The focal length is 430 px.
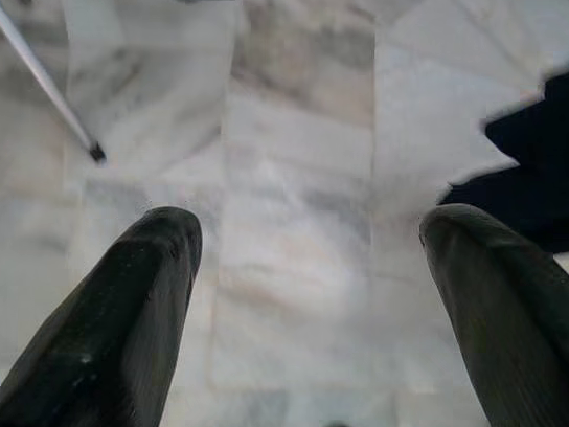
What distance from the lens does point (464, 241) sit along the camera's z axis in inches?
3.26

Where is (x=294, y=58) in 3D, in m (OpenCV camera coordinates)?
(0.020, -0.318, 0.859)

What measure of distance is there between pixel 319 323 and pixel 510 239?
0.664 metres

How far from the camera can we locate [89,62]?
2.744 ft

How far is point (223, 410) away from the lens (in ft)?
2.178

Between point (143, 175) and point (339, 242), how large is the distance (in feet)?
1.232

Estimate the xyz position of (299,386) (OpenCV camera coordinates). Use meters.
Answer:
(0.024, 0.276, 0.681)

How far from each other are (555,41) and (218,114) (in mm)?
740

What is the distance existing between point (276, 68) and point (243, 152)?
0.196m

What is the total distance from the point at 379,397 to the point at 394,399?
0.025m

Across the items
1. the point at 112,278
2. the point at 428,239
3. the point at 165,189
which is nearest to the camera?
the point at 112,278

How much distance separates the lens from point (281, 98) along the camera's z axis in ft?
2.737

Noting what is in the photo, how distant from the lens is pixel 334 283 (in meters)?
0.738

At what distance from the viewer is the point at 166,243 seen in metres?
0.077

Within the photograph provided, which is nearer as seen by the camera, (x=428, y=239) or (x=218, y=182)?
(x=428, y=239)

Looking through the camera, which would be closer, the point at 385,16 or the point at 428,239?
the point at 428,239

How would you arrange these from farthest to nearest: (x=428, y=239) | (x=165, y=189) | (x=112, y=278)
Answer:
(x=165, y=189)
(x=428, y=239)
(x=112, y=278)

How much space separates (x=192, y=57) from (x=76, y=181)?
33.1 cm

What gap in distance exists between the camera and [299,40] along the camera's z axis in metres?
0.871

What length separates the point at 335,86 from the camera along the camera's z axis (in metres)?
0.847

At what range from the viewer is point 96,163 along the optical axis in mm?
781

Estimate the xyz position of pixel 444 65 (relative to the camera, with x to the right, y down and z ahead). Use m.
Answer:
(0.332, -0.308, 0.868)

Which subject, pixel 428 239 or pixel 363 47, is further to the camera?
pixel 363 47
